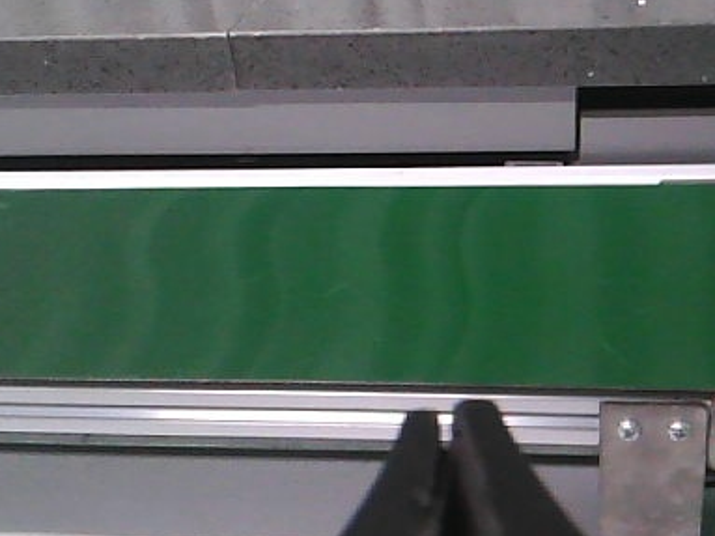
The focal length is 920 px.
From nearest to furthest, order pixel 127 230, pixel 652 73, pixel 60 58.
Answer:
pixel 127 230
pixel 652 73
pixel 60 58

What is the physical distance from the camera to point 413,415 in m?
0.109

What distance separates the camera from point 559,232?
1.247ft

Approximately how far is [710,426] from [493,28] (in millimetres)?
336

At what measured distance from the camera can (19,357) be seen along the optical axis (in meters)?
0.341

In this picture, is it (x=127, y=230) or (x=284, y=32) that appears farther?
(x=284, y=32)

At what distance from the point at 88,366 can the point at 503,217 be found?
6.99 inches

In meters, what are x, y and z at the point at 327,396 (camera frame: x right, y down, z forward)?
(-0.010, 0.042, 0.307)

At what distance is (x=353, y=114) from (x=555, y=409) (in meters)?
0.358

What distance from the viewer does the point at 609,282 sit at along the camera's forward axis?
0.342 metres

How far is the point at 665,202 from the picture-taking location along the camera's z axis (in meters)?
0.393

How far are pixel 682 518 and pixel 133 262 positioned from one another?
0.775 feet

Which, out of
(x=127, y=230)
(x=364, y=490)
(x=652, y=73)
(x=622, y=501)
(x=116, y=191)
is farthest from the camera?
(x=652, y=73)

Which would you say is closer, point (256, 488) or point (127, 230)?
point (256, 488)

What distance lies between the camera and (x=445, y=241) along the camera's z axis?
0.383 meters

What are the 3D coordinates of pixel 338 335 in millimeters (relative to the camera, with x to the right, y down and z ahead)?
(-7, 24, 332)

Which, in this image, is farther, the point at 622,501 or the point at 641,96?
the point at 641,96

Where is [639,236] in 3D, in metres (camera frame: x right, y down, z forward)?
(0.116, -0.013, 0.370)

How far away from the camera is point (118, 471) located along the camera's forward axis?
390 mm

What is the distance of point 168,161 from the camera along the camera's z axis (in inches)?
25.98

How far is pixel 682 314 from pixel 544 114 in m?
0.295

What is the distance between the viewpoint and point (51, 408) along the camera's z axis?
0.329 meters

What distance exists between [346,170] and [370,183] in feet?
0.105
